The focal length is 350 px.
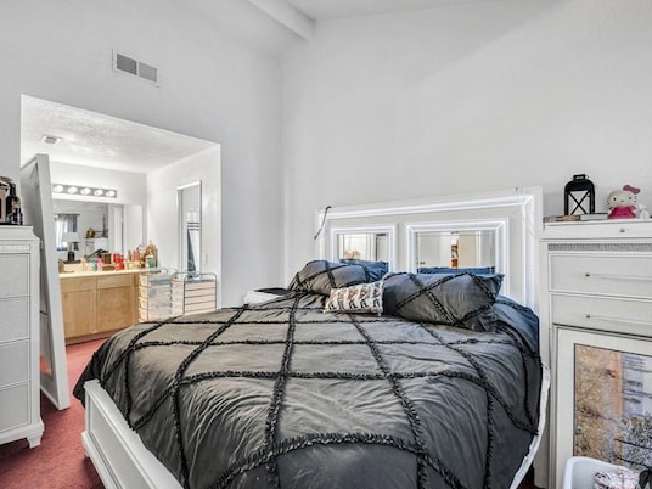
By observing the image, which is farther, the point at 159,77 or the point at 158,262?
the point at 158,262

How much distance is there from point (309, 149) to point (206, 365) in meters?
2.84

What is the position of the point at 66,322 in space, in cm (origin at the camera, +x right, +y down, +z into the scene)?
(-293, 88, 385)

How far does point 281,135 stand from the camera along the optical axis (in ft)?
13.3

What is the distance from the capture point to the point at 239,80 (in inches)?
144

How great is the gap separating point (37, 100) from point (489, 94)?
126 inches

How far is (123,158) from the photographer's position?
13.5 ft

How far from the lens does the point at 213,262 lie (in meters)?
3.69

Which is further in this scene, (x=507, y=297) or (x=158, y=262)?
(x=158, y=262)

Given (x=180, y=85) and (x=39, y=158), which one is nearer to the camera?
(x=39, y=158)

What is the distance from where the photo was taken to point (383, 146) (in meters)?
3.15

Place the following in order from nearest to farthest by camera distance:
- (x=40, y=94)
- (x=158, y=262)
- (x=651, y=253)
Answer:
(x=651, y=253)
(x=40, y=94)
(x=158, y=262)

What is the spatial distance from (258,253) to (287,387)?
2820mm

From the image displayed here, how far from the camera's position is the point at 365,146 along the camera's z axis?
327 cm

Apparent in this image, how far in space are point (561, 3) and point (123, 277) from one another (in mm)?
4965

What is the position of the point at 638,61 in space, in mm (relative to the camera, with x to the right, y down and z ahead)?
(1768, -1043, 2096)

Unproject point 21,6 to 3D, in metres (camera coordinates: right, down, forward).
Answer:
(-2.05, -1.60, 2.25)

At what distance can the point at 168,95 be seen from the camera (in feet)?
10.1

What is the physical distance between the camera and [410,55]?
117 inches

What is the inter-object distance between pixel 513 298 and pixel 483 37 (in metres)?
1.89

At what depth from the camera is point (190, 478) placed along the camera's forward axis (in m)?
1.03

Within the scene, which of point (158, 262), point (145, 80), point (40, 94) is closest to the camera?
point (40, 94)

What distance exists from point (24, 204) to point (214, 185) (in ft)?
5.22
